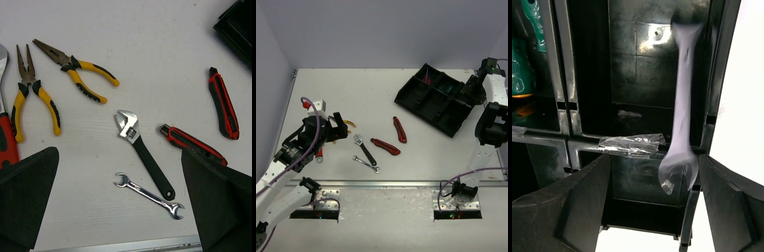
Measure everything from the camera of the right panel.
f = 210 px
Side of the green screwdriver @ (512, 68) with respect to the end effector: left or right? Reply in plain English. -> The green screwdriver @ (512, 68) lies to the gripper's left.
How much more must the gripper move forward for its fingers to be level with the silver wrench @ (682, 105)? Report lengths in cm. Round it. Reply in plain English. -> In the gripper's forward direction, the gap from the tips to the silver wrench @ (682, 105) measures 4 centimeters.
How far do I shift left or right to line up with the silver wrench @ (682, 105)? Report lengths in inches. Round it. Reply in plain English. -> Measured left/right from the fingertips, the silver wrench @ (682, 105) sits 1 inch to the right.
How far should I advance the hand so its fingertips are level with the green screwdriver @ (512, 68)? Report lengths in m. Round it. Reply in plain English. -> For the fingertips to be even with the green screwdriver @ (512, 68), the arm must advance 0.10 meters.
